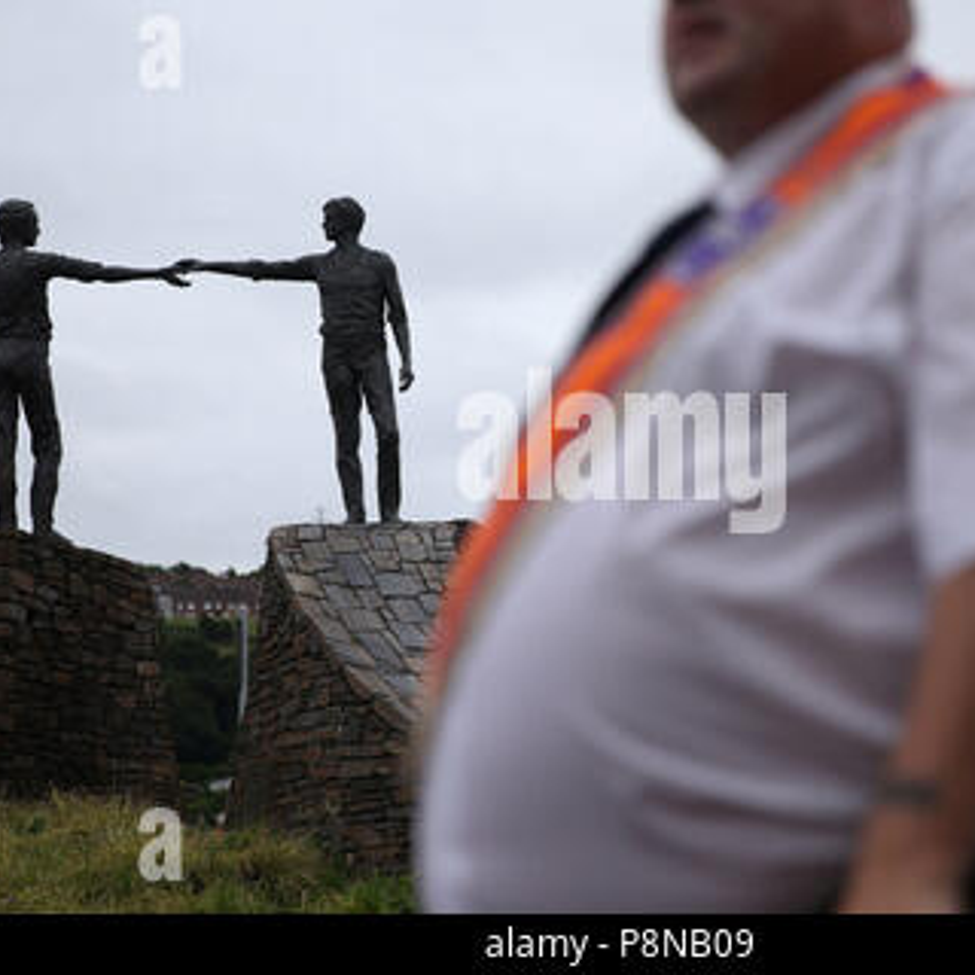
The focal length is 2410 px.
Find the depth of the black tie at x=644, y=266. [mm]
1984 mm
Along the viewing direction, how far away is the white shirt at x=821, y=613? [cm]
181.7 cm
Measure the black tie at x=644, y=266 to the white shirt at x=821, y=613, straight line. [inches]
13.8 in
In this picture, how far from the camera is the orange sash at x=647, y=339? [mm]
1871 mm
